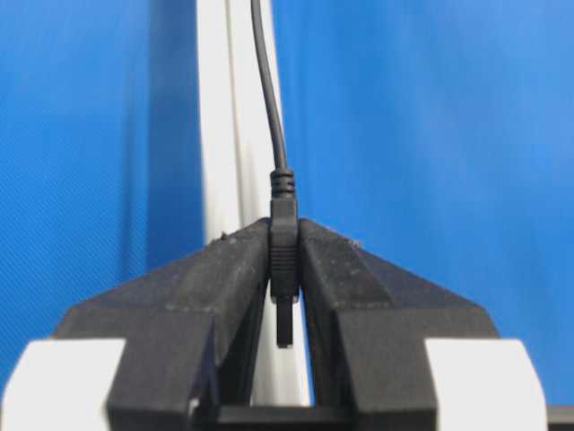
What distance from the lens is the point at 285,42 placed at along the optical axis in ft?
0.872

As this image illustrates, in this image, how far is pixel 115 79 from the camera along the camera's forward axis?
0.812ft

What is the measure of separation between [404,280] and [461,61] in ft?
0.702

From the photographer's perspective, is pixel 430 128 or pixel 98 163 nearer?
pixel 98 163

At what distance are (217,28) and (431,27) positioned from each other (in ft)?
0.361

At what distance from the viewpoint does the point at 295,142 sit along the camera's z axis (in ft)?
0.816

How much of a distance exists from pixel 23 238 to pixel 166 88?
0.284ft

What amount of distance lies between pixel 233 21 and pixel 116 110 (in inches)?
2.47

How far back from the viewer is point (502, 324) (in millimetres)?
227

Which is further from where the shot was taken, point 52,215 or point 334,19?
point 334,19

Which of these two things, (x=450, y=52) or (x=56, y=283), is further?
(x=450, y=52)

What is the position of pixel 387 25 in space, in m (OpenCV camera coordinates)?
(0.054, -0.090, 0.277)

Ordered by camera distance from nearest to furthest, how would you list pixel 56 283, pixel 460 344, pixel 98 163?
1. pixel 460 344
2. pixel 56 283
3. pixel 98 163

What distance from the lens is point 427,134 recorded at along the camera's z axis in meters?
0.258

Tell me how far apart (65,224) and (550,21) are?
10.06 inches

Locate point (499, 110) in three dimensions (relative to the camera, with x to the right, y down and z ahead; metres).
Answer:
(0.105, -0.047, 0.268)

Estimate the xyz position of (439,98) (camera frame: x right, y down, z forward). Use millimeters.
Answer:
(76, -53, 266)

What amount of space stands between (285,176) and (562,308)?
14.4 cm

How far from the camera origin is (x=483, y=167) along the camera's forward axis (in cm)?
25.5

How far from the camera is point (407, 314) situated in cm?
7.3

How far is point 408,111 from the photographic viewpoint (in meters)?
0.262

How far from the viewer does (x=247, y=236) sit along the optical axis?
129 mm

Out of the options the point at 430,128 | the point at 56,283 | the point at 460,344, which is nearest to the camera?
the point at 460,344
